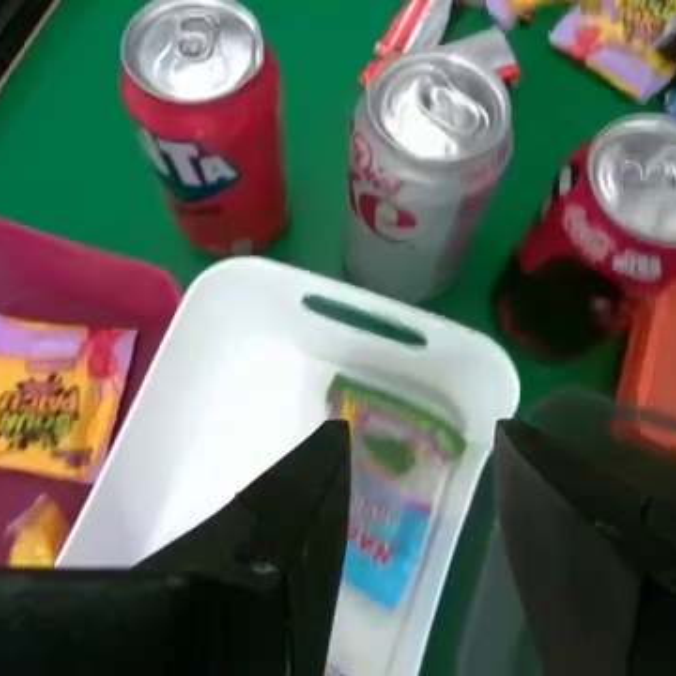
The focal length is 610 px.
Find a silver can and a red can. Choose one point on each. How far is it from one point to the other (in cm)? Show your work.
Silver can: pixel (429, 138), depth: about 22.3 cm
Red can: pixel (199, 62), depth: about 23.0 cm
Offset across the image: about 9.2 cm
Depth offset = 23.0 - 22.3 = 0.7 cm
Total distance = sqrt(offset across the image^2 + depth offset^2) = sqrt(9.2^2 + 0.7^2) = 9.2 cm
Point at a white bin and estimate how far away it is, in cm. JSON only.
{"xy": [230, 406], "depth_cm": 30.1}
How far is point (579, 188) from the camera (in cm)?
22.4
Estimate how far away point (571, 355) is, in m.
0.306
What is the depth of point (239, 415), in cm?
30.0
